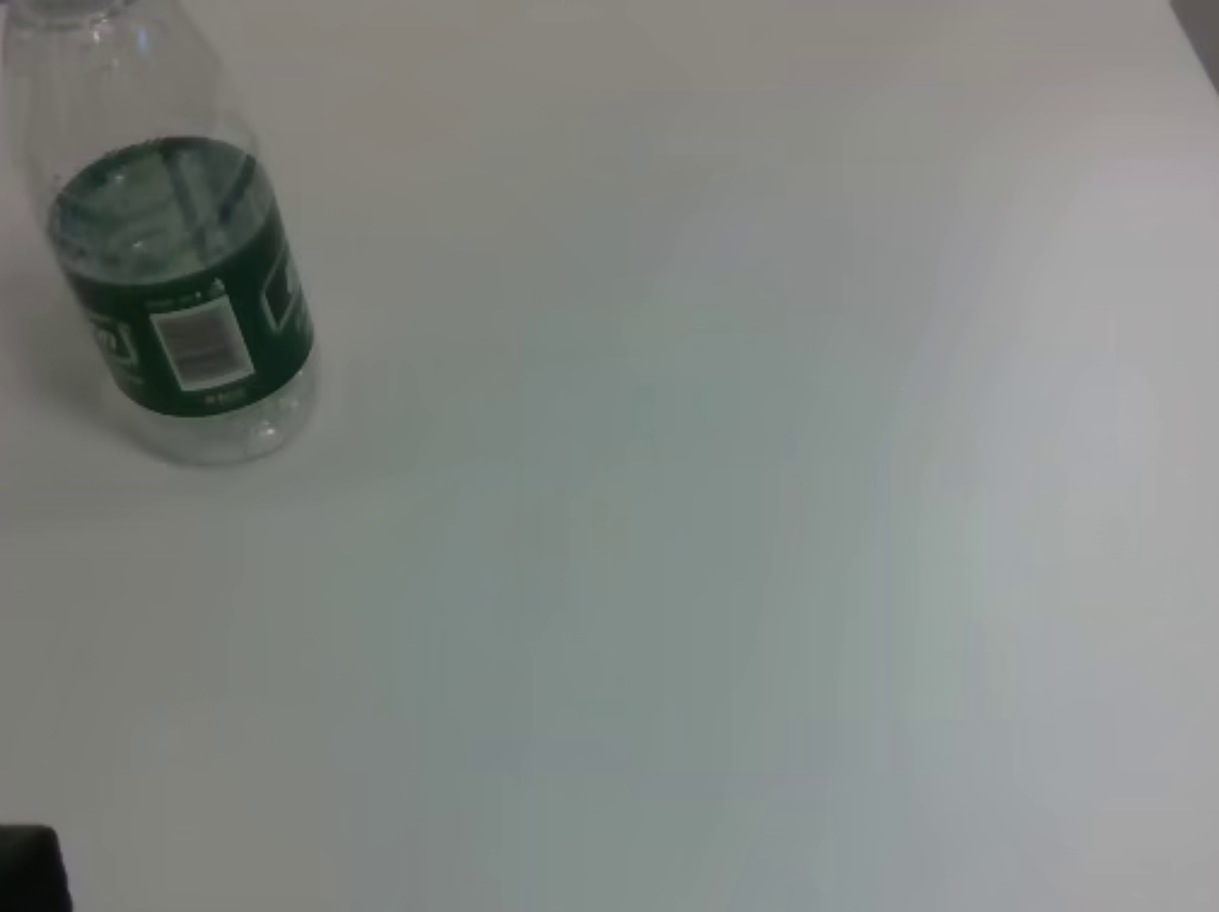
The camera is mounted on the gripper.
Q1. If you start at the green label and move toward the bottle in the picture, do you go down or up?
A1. up

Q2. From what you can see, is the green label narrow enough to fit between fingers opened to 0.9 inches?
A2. nope

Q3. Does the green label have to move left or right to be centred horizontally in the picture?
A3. right

